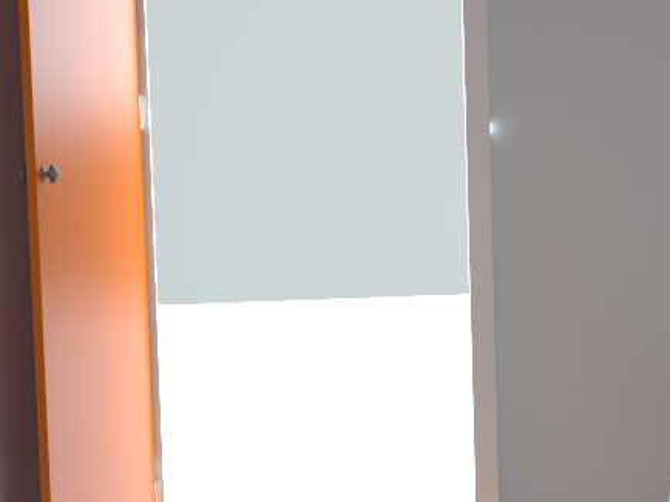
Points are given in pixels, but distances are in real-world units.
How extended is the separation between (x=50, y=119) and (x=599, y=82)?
1.55m

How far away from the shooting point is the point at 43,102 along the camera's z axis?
287 cm

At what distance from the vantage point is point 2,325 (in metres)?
2.95

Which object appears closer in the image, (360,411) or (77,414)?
(77,414)

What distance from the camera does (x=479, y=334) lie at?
374 cm

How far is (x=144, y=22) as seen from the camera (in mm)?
3666

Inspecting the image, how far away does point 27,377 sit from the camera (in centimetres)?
316

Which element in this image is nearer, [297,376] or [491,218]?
[491,218]

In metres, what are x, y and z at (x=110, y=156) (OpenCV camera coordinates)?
(-0.54, -0.23, 3.37)

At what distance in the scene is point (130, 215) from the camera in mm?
3549

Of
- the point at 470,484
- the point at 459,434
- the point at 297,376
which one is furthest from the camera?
the point at 297,376

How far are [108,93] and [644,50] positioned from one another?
144 cm

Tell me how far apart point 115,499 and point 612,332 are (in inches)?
55.2

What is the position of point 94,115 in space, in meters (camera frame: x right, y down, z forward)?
(-0.56, -0.32, 3.24)

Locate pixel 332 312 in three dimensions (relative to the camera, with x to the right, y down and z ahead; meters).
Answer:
(-0.02, 0.71, 15.91)

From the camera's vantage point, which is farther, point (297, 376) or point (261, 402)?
point (297, 376)

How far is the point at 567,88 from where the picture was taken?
3698mm

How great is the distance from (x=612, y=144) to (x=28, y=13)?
5.48ft

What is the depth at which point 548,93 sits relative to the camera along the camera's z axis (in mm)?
3700

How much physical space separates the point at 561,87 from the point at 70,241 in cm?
143

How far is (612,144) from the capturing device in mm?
3712

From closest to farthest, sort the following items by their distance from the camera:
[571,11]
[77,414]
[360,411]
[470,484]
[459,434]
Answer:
[77,414]
[571,11]
[470,484]
[459,434]
[360,411]

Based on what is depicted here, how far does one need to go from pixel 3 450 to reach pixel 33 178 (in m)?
0.58
